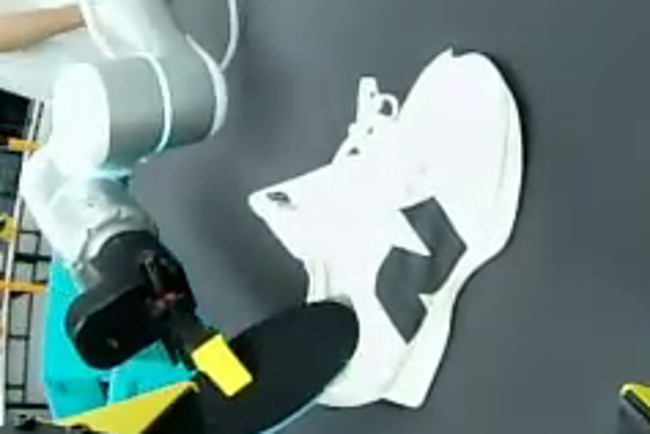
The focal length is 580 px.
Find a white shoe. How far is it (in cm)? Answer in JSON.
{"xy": [390, 229], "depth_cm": 39.6}
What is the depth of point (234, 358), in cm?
38.7
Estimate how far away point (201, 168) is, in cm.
80.3
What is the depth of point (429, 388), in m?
0.452
